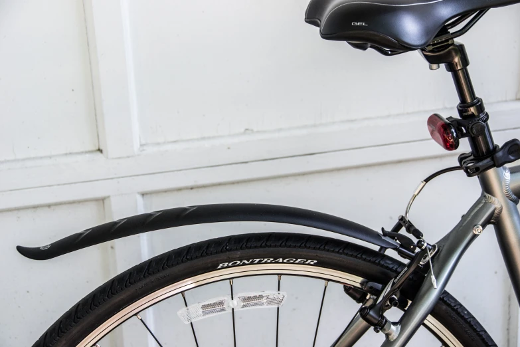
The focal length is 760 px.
What is the true 3D distance from the rim brake caliper seen at x=392, y=295 to the rear light housing seen at x=443, y=132?
1: 40.3 cm
2: 19.6 cm
2

How far away from the viewer does the rear light housing sit?
1: 85.7 cm
2: 42.1 cm
1

How far from the camera would you say the silver rim seen at x=236, y=274 is?
1: 169.3 cm
2: 316.8 cm
3: 90.5 cm
4: 48.3 cm
3

